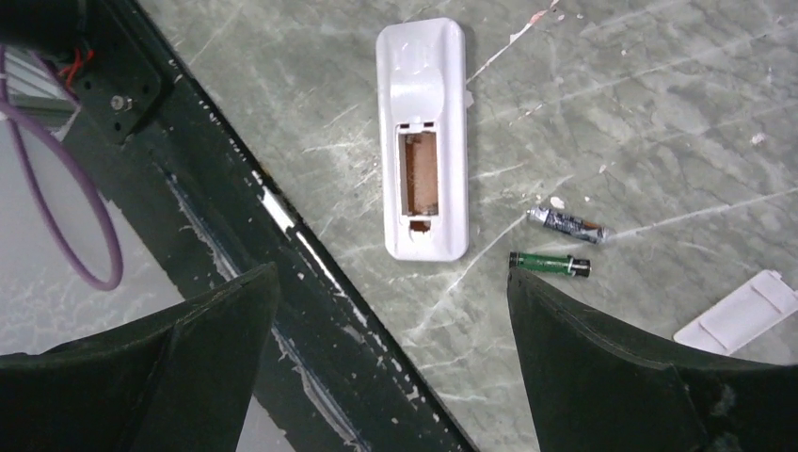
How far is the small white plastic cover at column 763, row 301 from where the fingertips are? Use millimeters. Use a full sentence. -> The gap from the gripper tips to the small white plastic cover at column 763, row 301 is around 192mm.
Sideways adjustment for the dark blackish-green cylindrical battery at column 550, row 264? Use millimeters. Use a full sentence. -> Seen from the wrist camera, the dark blackish-green cylindrical battery at column 550, row 264 is offset from the fingertips by 84mm to the right.
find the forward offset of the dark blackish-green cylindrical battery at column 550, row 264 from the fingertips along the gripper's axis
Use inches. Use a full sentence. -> The approach-axis offset between the TCP and the dark blackish-green cylindrical battery at column 550, row 264 is 1.8in.
